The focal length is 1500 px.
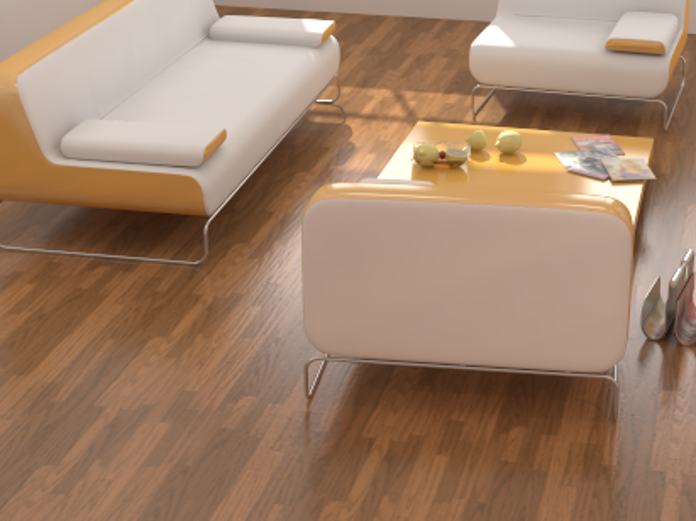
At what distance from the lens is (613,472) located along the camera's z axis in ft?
13.2

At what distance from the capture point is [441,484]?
3996 mm

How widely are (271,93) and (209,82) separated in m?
0.29

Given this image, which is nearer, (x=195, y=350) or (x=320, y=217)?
(x=320, y=217)

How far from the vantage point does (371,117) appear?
694cm

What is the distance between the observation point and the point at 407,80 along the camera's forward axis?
750cm

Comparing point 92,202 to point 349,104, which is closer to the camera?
point 92,202

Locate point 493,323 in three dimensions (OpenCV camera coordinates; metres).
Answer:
(0.41, 0.18, 4.18)

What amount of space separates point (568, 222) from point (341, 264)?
64 cm

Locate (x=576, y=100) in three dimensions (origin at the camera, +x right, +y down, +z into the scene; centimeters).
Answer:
(110, -77, 716)

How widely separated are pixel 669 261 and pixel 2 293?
2.33m

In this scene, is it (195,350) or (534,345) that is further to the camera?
(195,350)

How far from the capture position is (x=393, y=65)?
7.76 m

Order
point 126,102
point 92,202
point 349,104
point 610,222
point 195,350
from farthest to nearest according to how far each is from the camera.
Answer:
point 349,104, point 126,102, point 92,202, point 195,350, point 610,222

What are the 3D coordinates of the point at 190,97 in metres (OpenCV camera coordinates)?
(-0.63, -0.65, 6.00)

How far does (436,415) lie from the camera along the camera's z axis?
4.34m

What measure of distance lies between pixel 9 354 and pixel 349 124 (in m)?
2.52

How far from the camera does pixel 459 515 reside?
3862 mm

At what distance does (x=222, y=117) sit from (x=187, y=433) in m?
1.82

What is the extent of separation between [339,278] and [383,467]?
536 millimetres

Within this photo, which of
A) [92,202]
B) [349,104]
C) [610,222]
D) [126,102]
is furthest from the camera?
[349,104]

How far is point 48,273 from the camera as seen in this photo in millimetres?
5317

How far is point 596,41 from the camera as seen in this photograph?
6.80 m
